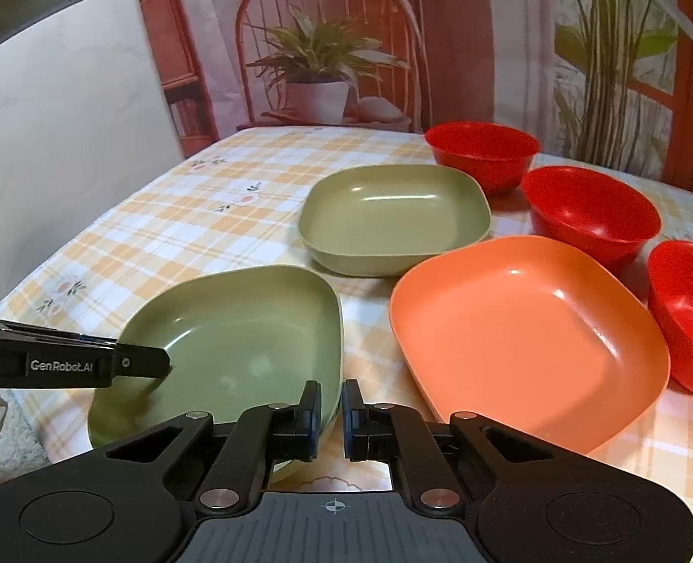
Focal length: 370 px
How far does the chair lie from the point of view of this shot in m? Leave out the unit. -> 0.656
Let me know the depth of the white wall. In m, please. Leave out the unit. -> 0.739
Tell me which of point (347, 112) and point (51, 317) is more distant from the lens. -> point (347, 112)
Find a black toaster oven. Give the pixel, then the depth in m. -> not in this picture
